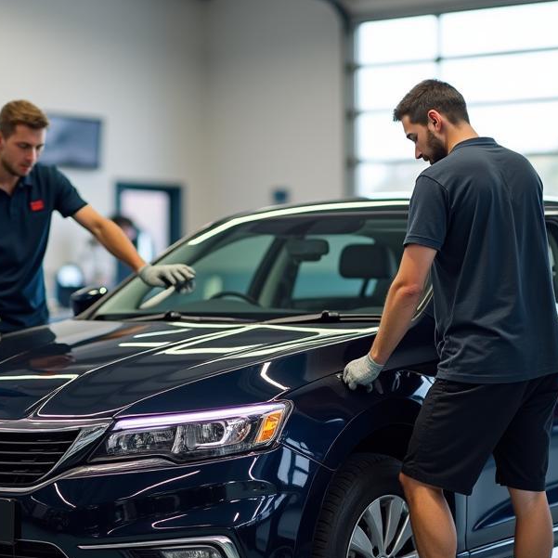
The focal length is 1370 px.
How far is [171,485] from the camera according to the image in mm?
3292

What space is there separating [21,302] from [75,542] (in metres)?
1.98

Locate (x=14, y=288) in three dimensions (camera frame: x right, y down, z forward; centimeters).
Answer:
(-99, 3, 510)

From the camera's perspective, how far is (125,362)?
3.74m

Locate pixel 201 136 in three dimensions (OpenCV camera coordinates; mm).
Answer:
(-986, -1801, 17353)

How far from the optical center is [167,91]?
16.7 meters

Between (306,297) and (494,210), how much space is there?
110 centimetres

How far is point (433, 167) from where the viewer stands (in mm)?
3555

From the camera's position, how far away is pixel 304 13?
54.5ft

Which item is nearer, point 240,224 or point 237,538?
point 237,538

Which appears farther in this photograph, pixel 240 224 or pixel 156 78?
pixel 156 78

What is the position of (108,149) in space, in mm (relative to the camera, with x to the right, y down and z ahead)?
(-1953, -1473, 15668)

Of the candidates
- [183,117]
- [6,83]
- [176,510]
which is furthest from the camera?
[183,117]

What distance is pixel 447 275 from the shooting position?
359 cm

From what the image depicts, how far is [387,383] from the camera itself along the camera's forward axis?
374cm

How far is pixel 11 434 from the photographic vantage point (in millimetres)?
3457

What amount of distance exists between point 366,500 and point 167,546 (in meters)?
0.61

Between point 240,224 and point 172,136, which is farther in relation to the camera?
point 172,136

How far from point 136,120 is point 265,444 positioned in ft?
42.9

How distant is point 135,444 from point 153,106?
13409 mm

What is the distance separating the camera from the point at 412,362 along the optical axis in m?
3.84

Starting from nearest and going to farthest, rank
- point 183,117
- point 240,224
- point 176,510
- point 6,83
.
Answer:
1. point 176,510
2. point 240,224
3. point 6,83
4. point 183,117

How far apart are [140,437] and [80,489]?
20 cm
